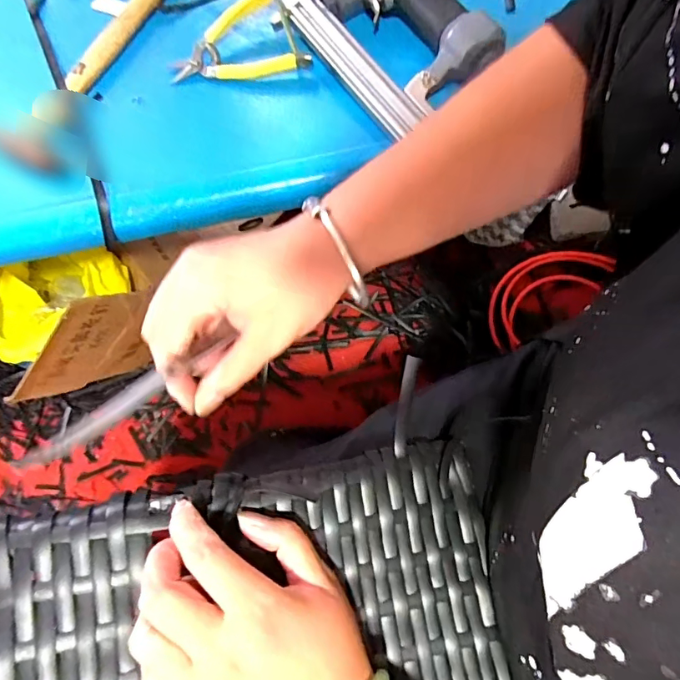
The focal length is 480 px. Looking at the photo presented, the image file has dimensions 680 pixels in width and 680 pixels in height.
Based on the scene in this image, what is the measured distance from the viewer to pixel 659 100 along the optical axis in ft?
0.687

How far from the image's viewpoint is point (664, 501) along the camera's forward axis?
0.526 ft

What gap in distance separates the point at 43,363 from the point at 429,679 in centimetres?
66.2

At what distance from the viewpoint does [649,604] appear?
0.539ft

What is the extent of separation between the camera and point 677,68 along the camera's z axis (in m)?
0.199

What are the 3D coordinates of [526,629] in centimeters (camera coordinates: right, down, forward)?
(10.5, 16.2, 26.0)

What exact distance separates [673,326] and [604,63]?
0.526ft

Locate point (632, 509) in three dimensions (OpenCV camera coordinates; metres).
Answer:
(0.108, 0.062, 0.169)

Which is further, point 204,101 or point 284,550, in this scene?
point 204,101

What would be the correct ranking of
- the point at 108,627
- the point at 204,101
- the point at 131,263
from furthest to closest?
the point at 131,263
the point at 204,101
the point at 108,627

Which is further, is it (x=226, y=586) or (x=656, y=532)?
(x=226, y=586)

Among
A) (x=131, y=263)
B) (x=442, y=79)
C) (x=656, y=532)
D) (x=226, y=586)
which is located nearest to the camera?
(x=656, y=532)

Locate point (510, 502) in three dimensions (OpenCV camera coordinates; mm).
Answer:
(107, 102, 291)

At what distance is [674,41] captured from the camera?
7.84 inches

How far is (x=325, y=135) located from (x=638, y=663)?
0.442 m

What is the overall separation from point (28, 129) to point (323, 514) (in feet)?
1.486

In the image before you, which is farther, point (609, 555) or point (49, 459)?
point (49, 459)

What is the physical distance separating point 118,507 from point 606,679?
0.255 meters

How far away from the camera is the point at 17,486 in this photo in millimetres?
877

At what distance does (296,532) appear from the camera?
0.270 m

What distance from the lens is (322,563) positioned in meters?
0.269

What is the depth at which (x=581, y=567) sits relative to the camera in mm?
184

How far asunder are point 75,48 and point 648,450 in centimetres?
62.5
